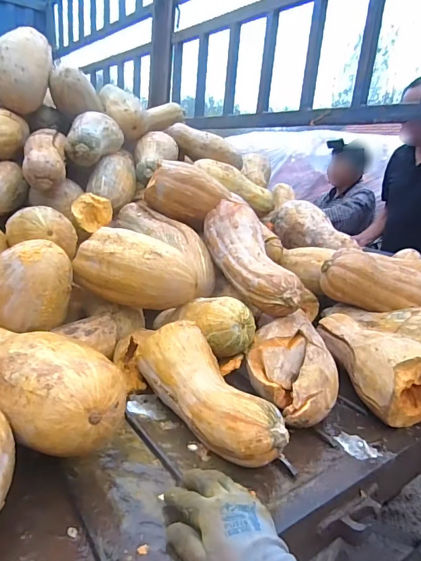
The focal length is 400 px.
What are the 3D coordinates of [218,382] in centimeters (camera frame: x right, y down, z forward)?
(1.1, 14.4, 55.8)

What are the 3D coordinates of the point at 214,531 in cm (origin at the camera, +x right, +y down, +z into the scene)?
(0.3, 23.8, 37.3)

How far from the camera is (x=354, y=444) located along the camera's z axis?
0.569m

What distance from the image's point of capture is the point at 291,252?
40.04 inches

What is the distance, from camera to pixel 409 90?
1.633m

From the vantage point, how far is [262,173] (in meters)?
1.469

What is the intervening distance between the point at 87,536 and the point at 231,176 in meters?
1.058

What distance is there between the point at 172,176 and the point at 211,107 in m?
1.315

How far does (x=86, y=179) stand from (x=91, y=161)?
4.7cm

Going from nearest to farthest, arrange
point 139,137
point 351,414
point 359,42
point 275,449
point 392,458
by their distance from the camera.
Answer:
1. point 275,449
2. point 392,458
3. point 351,414
4. point 139,137
5. point 359,42

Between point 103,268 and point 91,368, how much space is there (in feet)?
0.855

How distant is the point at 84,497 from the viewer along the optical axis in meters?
0.438

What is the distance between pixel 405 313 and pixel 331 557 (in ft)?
1.428

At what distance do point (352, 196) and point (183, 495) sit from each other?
1.907 meters

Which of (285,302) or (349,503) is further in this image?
(285,302)

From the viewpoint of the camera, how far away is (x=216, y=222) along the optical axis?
88.2cm

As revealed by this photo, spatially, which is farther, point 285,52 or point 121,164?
point 285,52

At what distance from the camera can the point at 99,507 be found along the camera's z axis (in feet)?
1.396

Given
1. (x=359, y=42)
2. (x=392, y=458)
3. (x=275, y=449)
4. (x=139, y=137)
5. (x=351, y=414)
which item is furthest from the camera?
(x=359, y=42)

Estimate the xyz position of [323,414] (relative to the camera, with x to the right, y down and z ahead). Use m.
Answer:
(0.161, 0.191, 0.566)

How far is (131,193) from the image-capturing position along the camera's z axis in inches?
41.92

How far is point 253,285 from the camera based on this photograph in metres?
0.726

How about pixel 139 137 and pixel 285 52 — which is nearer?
pixel 139 137
